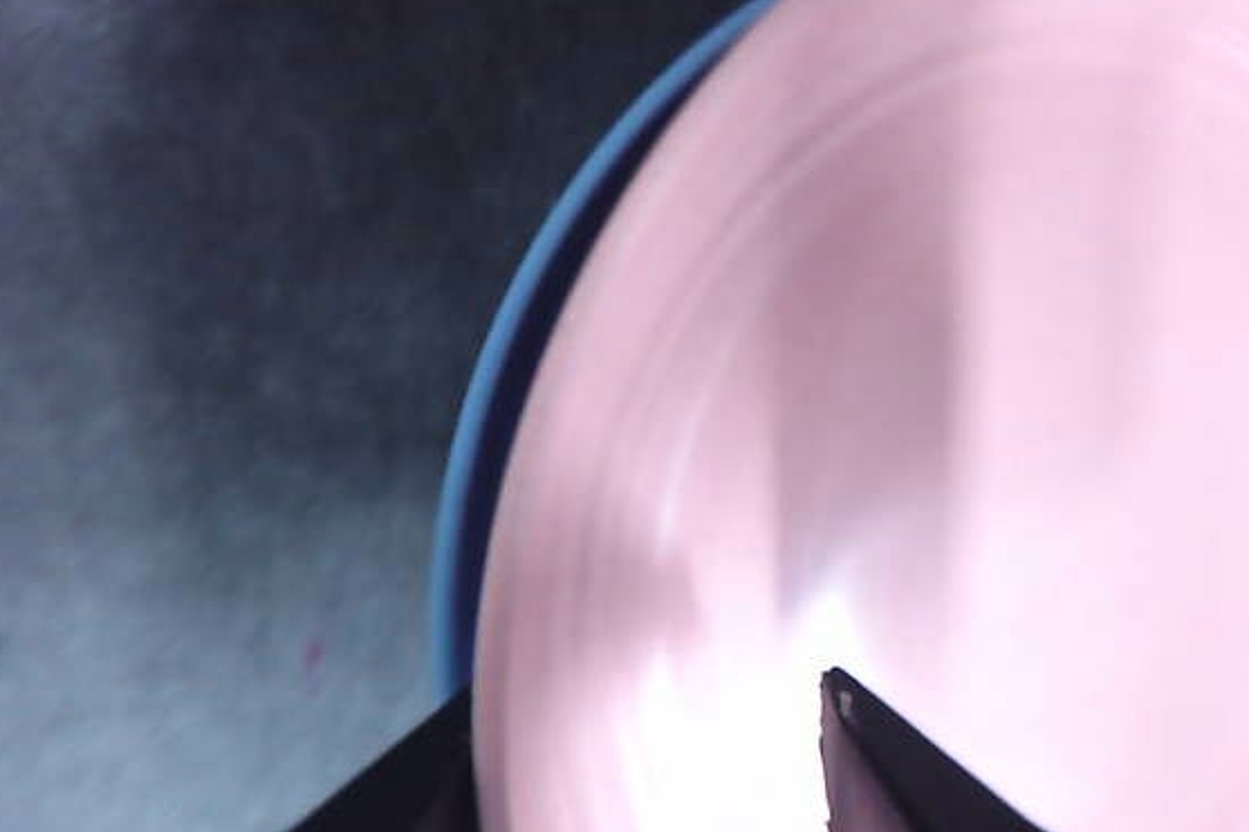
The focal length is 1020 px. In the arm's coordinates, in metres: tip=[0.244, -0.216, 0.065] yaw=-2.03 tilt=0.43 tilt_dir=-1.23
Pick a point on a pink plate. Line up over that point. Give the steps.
Pink plate: at (949, 389)
Going straight down, the gripper lands at: (668, 698)
Offset right in the picture: about 0.046 m
Offset up in the picture: about 0.037 m
Picture right, in the arm's axes = (cos(yaw), sin(yaw)) = (cos(-2.03), sin(-2.03)) = (-0.443, -0.896)
Picture up, in the arm's axes = (-sin(yaw), cos(yaw)) = (0.896, -0.443)
Move = offset right * picture right + offset up * picture up = 0.046 * (-0.443, -0.896) + 0.037 * (0.896, -0.443) = (0.013, -0.058) m
Goal = tip + move = (0.244, -0.216) + (0.013, -0.058) = (0.257, -0.274) m
Distance to move = sqrt(0.013^2 + (-0.058)^2) = 0.059 m
Lined up to begin with (within 0.02 m)? 0.059 >= 0.02, so no
